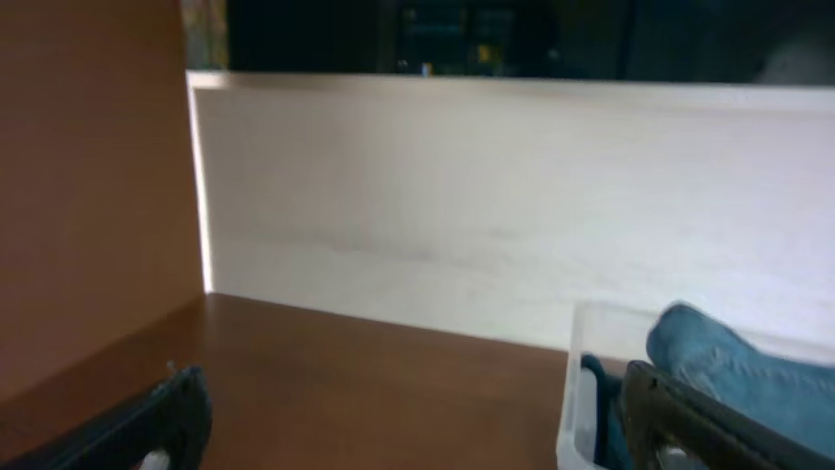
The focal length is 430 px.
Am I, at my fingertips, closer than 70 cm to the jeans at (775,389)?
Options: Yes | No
Yes
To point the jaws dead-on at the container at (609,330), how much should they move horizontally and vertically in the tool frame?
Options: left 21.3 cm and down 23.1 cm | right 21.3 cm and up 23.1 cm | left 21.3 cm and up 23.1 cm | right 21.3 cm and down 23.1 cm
right 21.3 cm and down 23.1 cm
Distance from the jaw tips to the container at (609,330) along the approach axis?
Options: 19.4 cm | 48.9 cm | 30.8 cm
30.8 cm
